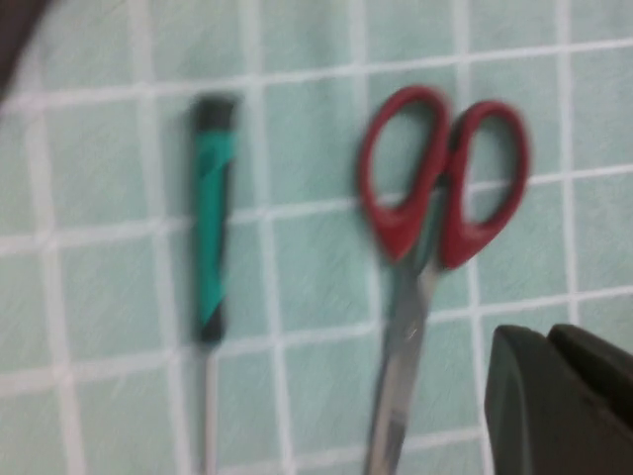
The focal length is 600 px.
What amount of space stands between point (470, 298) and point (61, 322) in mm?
166

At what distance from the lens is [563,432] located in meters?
0.07

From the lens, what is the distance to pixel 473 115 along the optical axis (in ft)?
0.79

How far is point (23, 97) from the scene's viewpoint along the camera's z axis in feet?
0.76

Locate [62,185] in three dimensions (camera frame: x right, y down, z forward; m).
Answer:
(-0.097, -0.025, 0.234)

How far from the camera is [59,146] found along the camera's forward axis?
0.23 meters

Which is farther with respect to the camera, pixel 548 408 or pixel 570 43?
pixel 570 43

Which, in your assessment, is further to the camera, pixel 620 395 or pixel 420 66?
pixel 420 66

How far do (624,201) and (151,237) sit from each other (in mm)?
197

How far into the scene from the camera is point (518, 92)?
0.24m

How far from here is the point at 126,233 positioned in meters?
0.24

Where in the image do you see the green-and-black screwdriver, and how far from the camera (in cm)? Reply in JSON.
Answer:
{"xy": [210, 248], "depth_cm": 23.6}

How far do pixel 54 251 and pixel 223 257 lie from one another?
0.214ft

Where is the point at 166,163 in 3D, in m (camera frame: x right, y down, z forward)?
(-0.058, -0.034, 0.237)

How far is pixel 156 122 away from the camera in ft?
0.77

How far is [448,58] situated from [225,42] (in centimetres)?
8.8

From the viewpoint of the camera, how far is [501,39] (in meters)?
0.24

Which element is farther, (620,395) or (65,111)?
(65,111)
